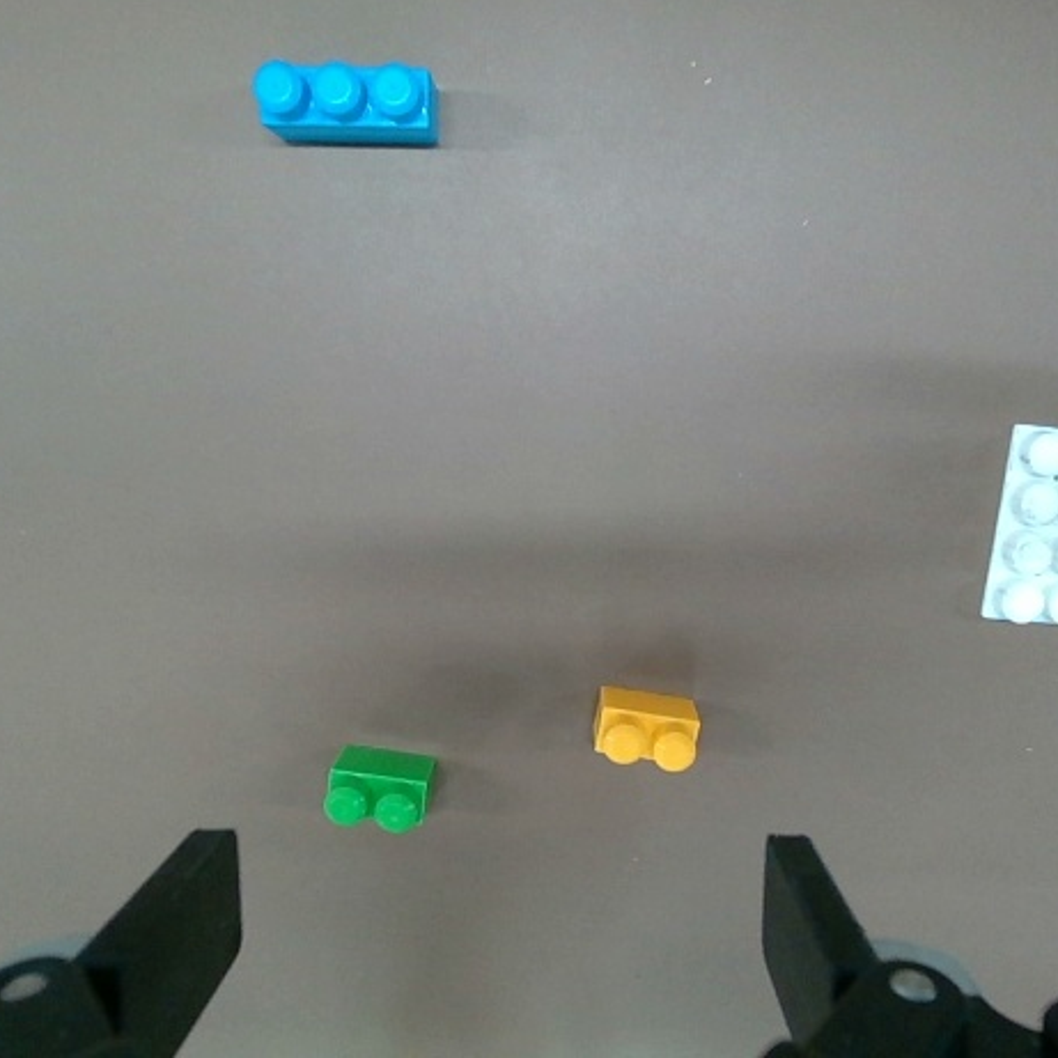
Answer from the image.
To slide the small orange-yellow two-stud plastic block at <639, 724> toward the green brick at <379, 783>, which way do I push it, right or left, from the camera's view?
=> left
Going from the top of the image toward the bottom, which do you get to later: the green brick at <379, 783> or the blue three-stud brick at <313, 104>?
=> the green brick
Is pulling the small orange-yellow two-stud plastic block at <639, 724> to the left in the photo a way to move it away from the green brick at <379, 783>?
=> no
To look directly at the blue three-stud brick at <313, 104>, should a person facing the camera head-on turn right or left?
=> right
